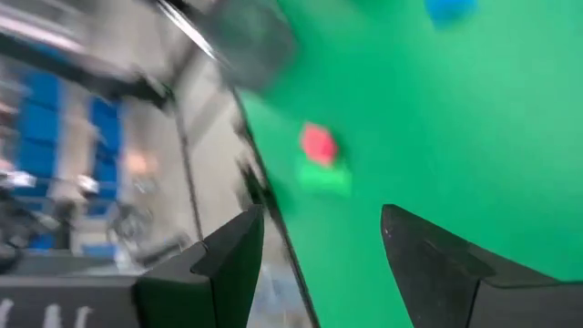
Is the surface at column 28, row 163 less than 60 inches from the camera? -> no
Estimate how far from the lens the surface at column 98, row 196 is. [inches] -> roughly 124.1 inches
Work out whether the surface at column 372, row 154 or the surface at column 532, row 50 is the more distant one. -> the surface at column 372, row 154
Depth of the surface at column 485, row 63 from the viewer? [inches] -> roughly 10.2 inches
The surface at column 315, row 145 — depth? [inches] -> roughly 14.1 inches
